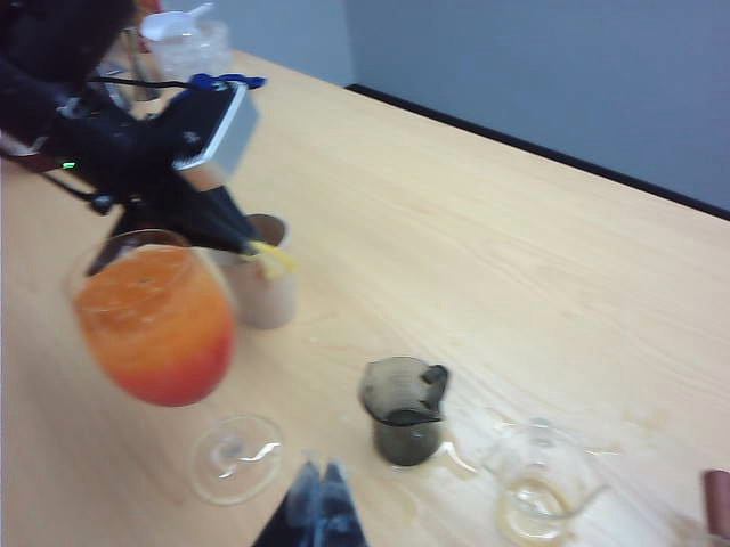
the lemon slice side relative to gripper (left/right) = Left.
